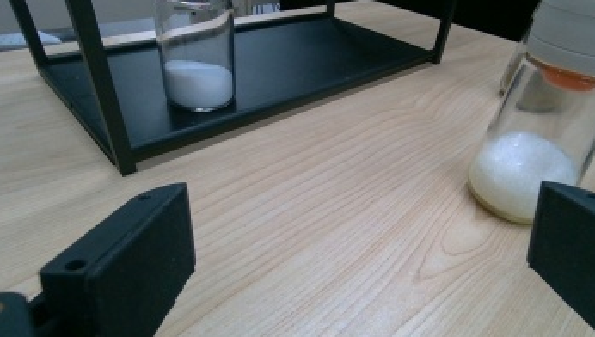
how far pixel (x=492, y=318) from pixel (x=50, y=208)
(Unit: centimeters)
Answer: 24.8 cm or so.
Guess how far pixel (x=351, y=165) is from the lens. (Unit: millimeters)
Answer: The depth is 281 mm.
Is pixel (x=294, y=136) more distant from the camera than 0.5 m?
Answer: No
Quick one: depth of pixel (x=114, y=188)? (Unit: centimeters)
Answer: Depth: 24.3 cm.
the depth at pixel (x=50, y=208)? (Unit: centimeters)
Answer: Its depth is about 22.4 cm.
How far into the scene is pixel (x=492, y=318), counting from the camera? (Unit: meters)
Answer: Roughly 0.175 m.
